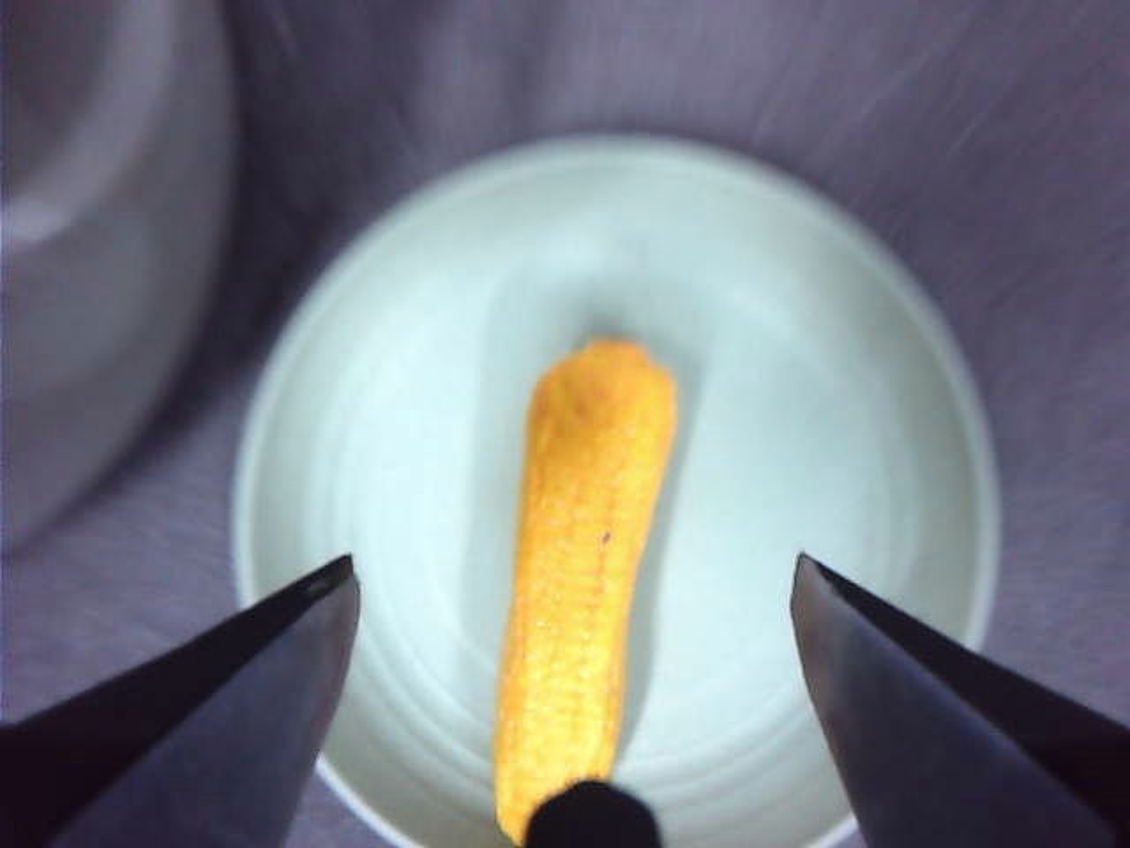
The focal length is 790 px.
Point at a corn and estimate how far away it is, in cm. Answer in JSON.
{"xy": [602, 410], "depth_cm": 19.7}
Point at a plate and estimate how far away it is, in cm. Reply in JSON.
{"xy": [834, 442], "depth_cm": 23.2}
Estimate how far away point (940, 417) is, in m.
0.218
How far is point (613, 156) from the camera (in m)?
0.211
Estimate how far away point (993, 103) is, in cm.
24.0
